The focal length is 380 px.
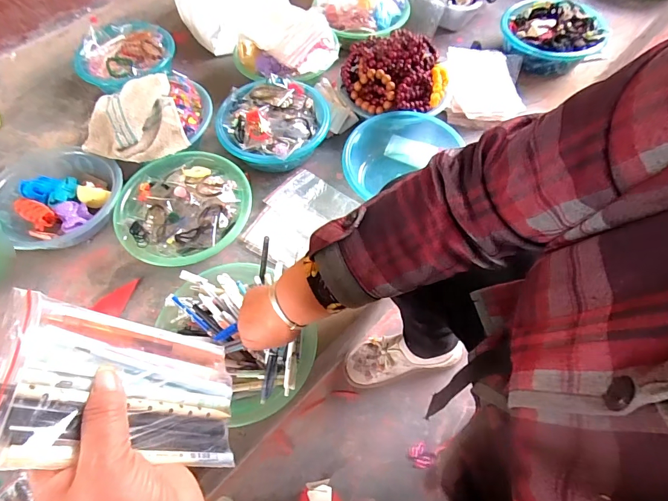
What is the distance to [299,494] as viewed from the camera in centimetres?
65.6

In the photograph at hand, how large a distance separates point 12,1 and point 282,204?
978 mm

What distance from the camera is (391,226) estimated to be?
35.2cm

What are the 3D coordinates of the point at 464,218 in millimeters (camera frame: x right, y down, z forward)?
(109, -27, 327)

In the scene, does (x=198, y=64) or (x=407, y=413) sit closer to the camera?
(x=407, y=413)

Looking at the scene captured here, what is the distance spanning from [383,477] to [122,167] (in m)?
0.767

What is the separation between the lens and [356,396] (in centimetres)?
74.5

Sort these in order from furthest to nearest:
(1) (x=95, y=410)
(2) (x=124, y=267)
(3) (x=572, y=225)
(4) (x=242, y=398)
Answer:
1. (2) (x=124, y=267)
2. (4) (x=242, y=398)
3. (3) (x=572, y=225)
4. (1) (x=95, y=410)

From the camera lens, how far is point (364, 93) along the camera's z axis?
2.517 ft

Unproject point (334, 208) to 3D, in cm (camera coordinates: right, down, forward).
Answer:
(-0.2, -8.2, 74.5)

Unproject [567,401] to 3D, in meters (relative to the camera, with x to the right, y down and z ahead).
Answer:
(0.129, 0.084, 0.215)

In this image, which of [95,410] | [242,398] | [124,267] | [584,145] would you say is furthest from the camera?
[124,267]

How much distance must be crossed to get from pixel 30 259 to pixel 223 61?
669mm

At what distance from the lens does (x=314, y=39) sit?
823mm

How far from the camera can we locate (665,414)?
16.1cm

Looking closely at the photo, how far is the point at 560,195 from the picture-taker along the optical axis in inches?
10.17

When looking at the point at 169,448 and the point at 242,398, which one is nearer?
the point at 169,448

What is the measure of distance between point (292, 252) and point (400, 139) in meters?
0.357

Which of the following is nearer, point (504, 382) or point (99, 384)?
point (99, 384)

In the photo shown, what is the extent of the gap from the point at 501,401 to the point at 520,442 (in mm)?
76

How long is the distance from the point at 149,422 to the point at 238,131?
1.973 ft

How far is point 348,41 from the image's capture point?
2.975 ft

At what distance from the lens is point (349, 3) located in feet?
3.043
